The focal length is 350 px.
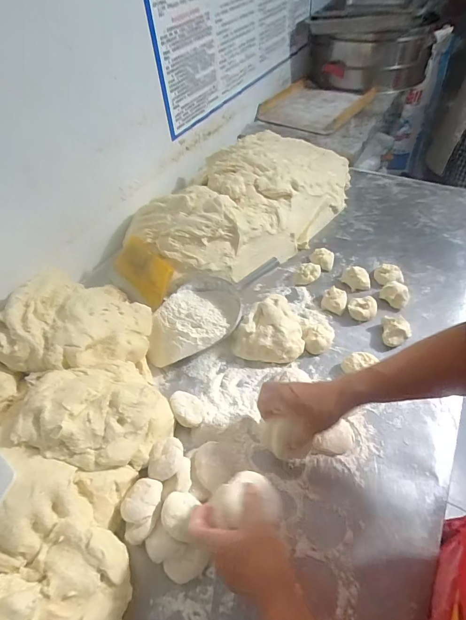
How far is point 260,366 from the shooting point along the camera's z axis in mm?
632

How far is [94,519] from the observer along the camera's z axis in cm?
43.8

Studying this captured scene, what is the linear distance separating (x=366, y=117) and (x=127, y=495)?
4.638ft

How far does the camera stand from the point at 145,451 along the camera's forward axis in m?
0.505

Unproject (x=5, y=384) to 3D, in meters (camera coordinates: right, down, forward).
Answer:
(-0.347, 0.114, 0.534)

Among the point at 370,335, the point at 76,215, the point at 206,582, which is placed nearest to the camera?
the point at 206,582

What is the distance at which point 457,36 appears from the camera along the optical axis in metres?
1.451

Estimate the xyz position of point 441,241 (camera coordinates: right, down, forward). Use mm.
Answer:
(485, -160, 813)

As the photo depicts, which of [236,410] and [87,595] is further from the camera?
[236,410]

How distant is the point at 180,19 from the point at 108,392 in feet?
2.538

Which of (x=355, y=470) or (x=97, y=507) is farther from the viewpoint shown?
(x=355, y=470)

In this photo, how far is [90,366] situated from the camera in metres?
0.552

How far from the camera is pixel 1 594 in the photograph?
36.3 cm

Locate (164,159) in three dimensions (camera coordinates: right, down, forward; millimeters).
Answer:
(-174, -382, 885)

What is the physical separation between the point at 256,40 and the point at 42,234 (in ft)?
2.927

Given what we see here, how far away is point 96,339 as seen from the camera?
55.6 cm

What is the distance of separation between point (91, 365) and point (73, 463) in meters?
0.151

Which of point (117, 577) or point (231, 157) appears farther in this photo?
point (231, 157)

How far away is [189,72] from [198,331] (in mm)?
634

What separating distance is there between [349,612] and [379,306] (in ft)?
1.608

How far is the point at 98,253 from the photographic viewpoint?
815mm

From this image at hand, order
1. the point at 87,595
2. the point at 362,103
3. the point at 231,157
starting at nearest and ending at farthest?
1. the point at 87,595
2. the point at 231,157
3. the point at 362,103

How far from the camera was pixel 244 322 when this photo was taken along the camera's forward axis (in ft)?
2.095
